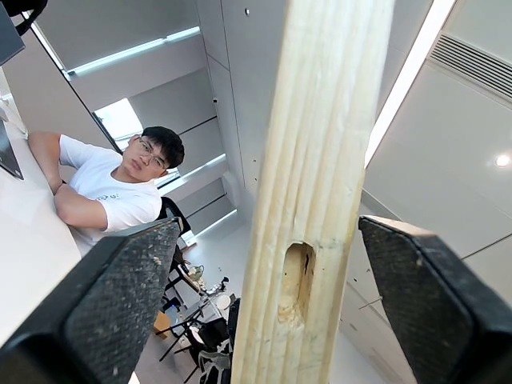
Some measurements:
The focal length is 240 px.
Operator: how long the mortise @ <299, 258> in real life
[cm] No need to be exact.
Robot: It's about 3 centimeters long.
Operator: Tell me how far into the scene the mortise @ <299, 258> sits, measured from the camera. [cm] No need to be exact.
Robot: Estimated at 9 centimeters.
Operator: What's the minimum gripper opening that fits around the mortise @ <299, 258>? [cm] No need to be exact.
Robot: Something like 1 centimeter.
